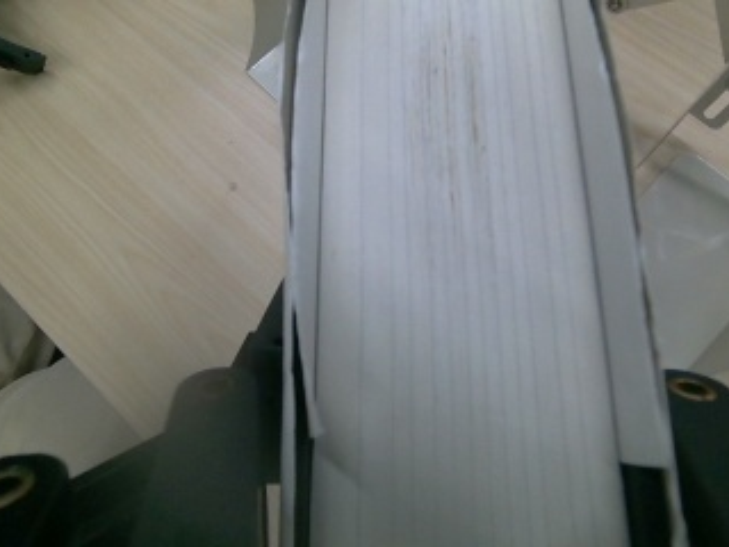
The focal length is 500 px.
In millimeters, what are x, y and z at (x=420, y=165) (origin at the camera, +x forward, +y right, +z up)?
(78, 9, 17)

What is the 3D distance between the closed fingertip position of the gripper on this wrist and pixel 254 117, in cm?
27.2

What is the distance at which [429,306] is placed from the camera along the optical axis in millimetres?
73

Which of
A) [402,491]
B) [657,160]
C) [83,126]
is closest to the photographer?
[402,491]

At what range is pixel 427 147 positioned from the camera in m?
0.079

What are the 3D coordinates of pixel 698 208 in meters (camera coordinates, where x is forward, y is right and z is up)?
(0.298, 0.206, 0.040)

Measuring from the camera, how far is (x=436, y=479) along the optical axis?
6.7 cm

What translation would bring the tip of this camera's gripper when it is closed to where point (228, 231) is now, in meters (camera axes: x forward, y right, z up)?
(0.214, -0.100, 0.034)

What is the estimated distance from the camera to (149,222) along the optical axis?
1.094ft

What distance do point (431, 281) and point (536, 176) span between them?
0.024 metres

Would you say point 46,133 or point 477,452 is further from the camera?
point 46,133

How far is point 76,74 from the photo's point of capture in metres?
0.367

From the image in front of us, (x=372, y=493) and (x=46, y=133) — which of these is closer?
(x=372, y=493)

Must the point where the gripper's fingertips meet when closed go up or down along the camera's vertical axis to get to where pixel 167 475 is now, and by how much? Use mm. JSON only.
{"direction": "down", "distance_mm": 17}

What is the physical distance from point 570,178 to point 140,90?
361 mm

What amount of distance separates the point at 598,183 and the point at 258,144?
294 millimetres

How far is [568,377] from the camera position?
0.069 metres

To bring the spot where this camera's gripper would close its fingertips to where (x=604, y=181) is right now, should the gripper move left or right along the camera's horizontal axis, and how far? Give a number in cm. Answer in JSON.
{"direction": "right", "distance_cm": 2.5}

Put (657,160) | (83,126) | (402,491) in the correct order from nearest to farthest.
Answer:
(402,491) → (657,160) → (83,126)

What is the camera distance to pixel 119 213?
337mm

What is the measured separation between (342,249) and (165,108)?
0.329 meters

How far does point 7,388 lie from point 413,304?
0.469 meters

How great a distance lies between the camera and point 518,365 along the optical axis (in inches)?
2.75

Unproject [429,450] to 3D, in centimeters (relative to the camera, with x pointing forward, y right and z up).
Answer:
(6.8, 0.9, -2.4)

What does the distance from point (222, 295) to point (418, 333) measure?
0.264 m

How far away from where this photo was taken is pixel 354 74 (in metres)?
0.083
